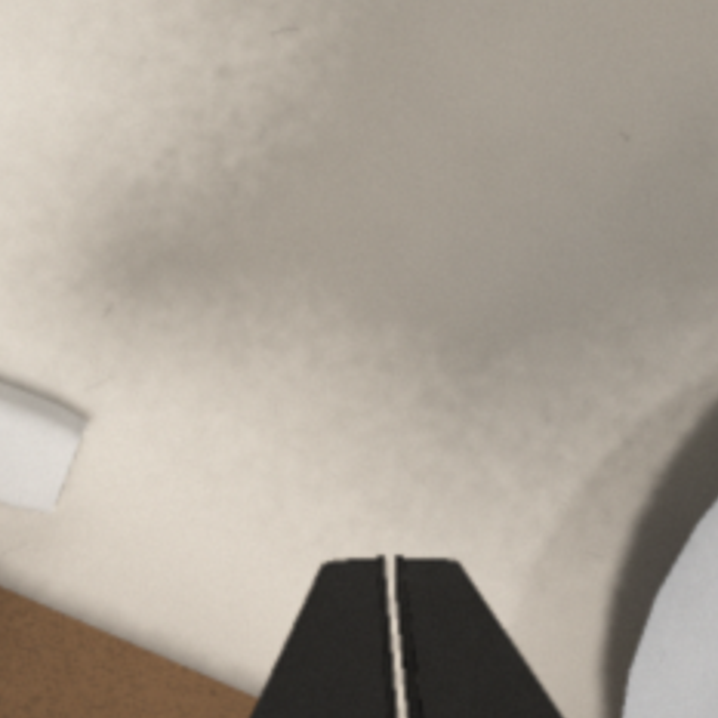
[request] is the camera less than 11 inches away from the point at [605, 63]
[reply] Yes
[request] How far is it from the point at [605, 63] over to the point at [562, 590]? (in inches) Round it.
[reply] 4
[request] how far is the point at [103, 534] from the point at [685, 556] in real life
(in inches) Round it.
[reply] 4
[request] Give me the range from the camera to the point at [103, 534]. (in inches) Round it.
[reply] 7
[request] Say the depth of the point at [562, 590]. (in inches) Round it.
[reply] 7
